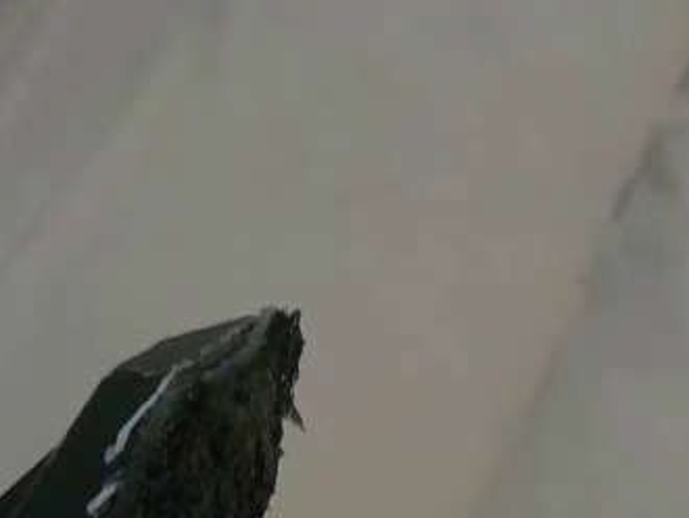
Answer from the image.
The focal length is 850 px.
1. How far from the camera would you say pixel <512, 516> is, in cm? Use a full sentence.
Along the camera's viewing axis, pixel <512, 516> is 27.4 cm out.
2. Which one's nearer, pixel <218, 448> or pixel <568, 201>? Use a full sentence.
Of pixel <218, 448> and pixel <568, 201>, the camera is closer to pixel <218, 448>.
3. How far away does pixel <525, 232> sit from the point where this was shot, in cm? Use a full sentence.
Pixel <525, 232> is at a depth of 47.8 cm.
4. is pixel <61, 270> more distant from the lens than pixel <533, 299>
Answer yes or no.
yes
